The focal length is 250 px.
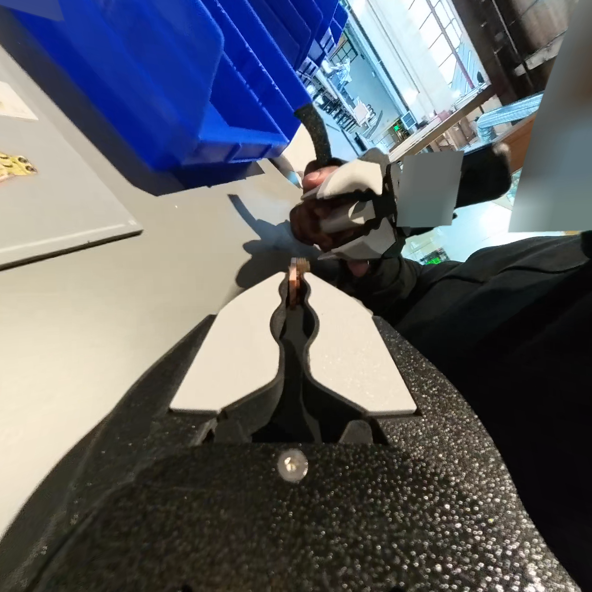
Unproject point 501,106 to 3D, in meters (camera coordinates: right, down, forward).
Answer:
(3.643, -3.364, 4.403)

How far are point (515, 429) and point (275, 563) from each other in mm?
241

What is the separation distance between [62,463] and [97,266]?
0.287ft

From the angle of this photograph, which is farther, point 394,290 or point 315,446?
point 394,290

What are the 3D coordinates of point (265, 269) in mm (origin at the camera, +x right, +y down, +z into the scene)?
(-30, -26, 241)

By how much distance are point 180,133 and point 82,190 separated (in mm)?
70

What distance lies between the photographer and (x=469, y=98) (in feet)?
14.796

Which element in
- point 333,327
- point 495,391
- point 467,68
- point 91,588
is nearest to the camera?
point 91,588

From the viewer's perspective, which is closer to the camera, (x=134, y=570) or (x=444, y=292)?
(x=134, y=570)

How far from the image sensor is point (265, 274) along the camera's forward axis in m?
0.237

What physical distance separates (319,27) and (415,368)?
57.7 centimetres

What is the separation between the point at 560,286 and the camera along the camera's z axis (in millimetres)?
228

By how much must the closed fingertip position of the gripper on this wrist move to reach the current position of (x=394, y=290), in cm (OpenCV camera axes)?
(14.4, 0.2, 21.9)

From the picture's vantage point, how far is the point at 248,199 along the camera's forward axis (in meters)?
0.280

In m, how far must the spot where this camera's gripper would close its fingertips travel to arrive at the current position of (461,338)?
0.221

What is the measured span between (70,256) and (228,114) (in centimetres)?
29.5

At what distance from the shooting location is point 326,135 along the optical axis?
21.0cm

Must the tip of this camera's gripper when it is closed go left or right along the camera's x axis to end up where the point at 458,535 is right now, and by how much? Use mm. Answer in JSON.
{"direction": "right", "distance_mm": 27}

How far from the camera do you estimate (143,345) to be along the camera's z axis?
0.421ft

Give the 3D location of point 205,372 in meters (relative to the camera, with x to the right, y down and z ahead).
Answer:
(-0.027, 0.022, 0.073)

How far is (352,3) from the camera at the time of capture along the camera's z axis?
14.964ft

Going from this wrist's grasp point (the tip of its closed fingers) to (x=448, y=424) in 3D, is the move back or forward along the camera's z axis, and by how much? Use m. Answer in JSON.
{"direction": "back", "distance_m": 0.083}

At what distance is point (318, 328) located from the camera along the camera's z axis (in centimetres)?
8.9

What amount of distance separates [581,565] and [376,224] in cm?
24.4

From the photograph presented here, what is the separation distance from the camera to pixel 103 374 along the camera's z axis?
11.0 cm

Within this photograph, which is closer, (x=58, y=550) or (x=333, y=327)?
(x=58, y=550)

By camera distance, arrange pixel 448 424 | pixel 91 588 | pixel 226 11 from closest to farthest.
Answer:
pixel 91 588 < pixel 448 424 < pixel 226 11
